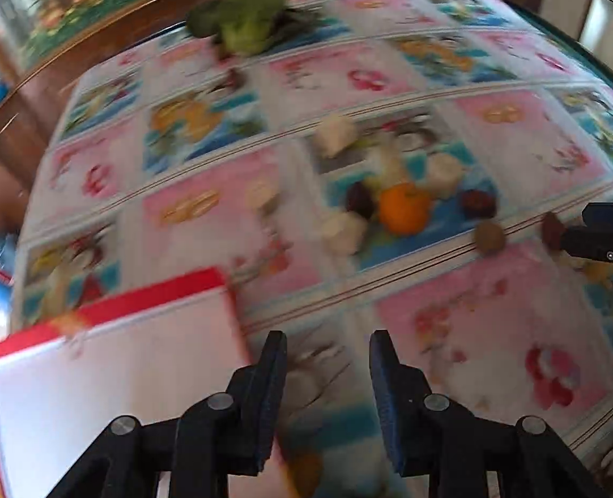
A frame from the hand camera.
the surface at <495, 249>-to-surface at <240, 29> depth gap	14cm.
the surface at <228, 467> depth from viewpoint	6cm.
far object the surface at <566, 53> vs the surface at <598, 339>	The surface at <566, 53>.
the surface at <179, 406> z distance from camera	17cm.
